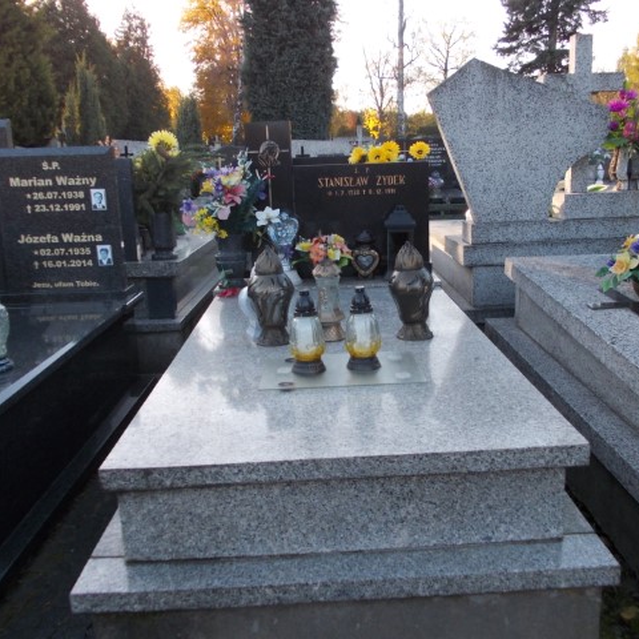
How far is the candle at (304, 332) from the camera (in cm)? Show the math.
Edges: (304, 288), (311, 377)
True size ~ 25.0 cm
Apparent size = sqrt((311 - 304)**2 + (377 - 288)**2) = 89 px
Focal length ~ 690 px
Depth = focal length * true size / apparent size = 690 * 25.0 / 89 = 193.8 cm
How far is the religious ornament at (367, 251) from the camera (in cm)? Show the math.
Edges: (356, 236), (373, 274)
True size ~ 18.2 cm
Apparent size = sqrt((373 - 356)**2 + (274 - 236)**2) = 42 px
Depth = focal length * true size / apparent size = 690 * 18.2 / 42 = 299.0 cm
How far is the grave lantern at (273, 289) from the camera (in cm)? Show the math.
Edges: (272, 246), (261, 345)
True size ~ 32.7 cm
Apparent size = sqrt((272 - 261)**2 + (345 - 246)**2) = 100 px
Depth = focal length * true size / apparent size = 690 * 32.7 / 100 = 225.6 cm
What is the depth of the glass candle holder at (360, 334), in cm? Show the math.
Edges: (362, 286), (362, 373)
True size ~ 23.2 cm
Apparent size = 373 - 286 = 87 px
Depth = focal length * true size / apparent size = 690 * 23.2 / 87 = 184.0 cm
